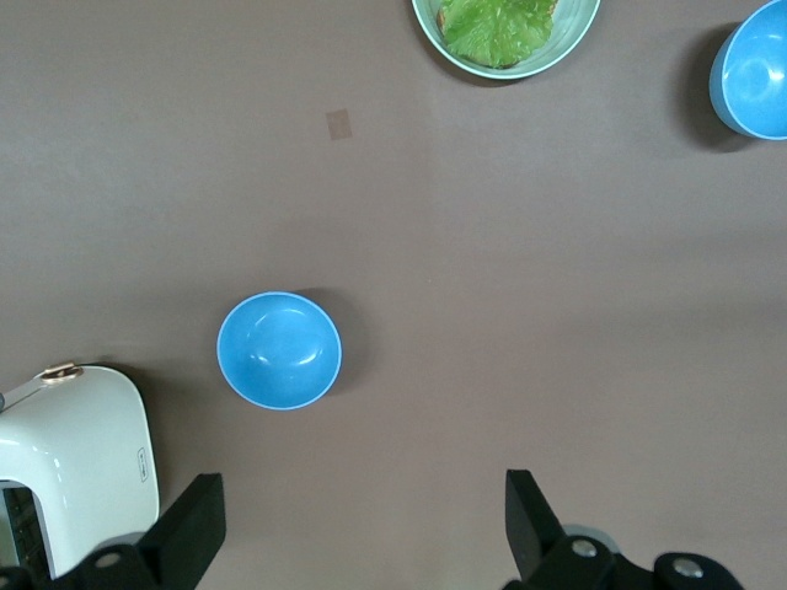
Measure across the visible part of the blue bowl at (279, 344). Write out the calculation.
Real size ≈ 13.6 cm
Opposite edges: (236, 307), (323, 394)
Apparent size = √((323 - 236)² + (394 - 307)²) = 123 px
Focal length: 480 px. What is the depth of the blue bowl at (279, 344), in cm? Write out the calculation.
Distance = focal length × real size / apparent size = 480 × 13.6 / 123 = 53.1 cm
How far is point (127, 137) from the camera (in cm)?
51.7
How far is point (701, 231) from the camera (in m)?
0.557
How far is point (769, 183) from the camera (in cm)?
54.7
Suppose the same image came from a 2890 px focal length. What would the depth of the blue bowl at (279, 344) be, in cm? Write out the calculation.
Distance = focal length × real size / apparent size = 2890 × 13.6 / 123 = 319.5 cm
